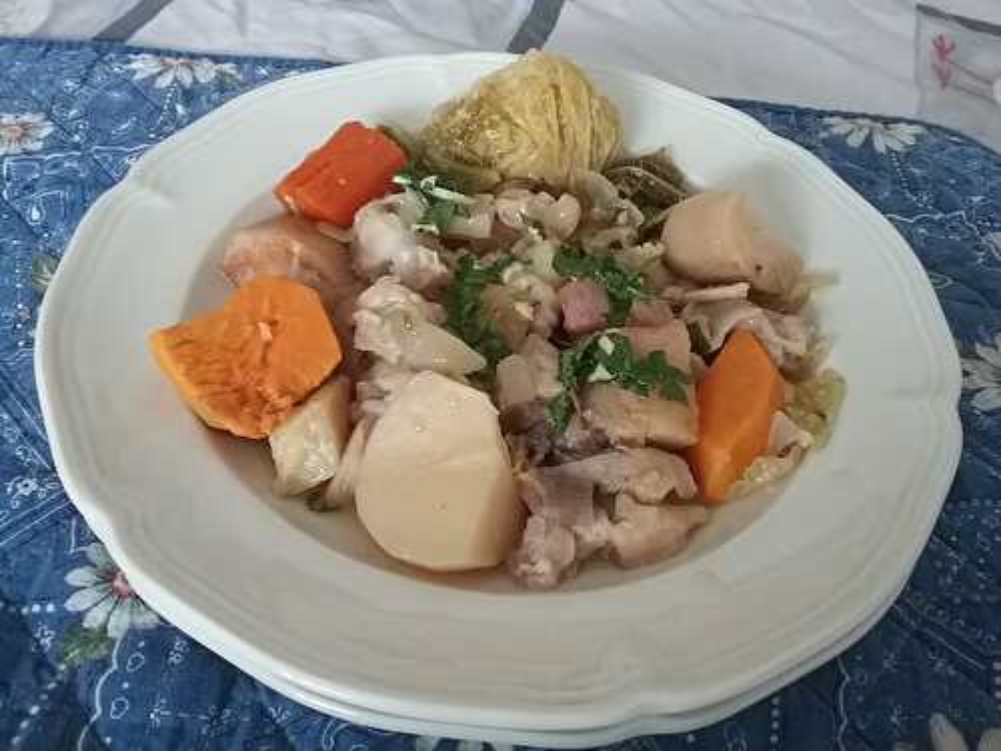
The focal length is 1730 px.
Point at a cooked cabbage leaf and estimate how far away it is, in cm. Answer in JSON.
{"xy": [525, 125], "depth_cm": 58.9}
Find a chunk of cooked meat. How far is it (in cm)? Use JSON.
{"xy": [291, 257], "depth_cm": 54.2}
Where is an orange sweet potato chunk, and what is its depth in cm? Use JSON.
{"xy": [251, 355], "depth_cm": 50.7}
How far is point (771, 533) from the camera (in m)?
0.481
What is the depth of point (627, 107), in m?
0.618
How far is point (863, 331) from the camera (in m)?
0.539
